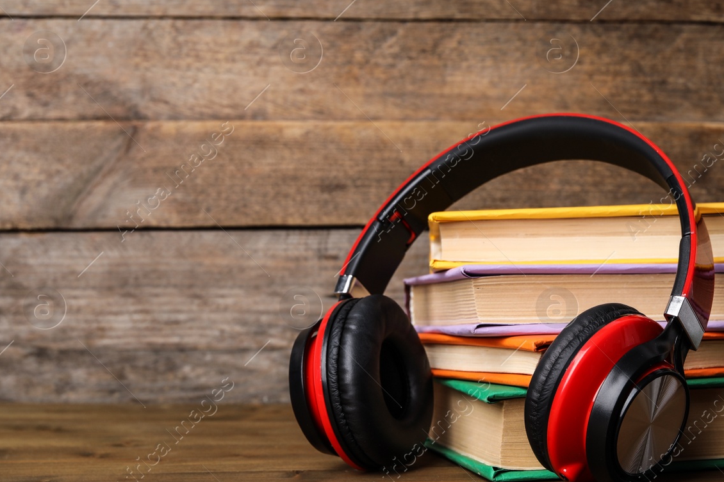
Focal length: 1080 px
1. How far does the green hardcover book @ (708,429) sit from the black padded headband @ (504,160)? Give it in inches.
About 5.5 in
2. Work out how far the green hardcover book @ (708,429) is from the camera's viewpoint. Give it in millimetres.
About 433 mm
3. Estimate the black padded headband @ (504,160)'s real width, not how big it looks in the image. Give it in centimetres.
About 13.3 cm
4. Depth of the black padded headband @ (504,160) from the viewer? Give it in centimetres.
About 47.2 cm
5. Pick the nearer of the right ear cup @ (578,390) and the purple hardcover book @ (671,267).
The right ear cup
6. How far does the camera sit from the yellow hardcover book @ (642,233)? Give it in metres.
About 0.442 m
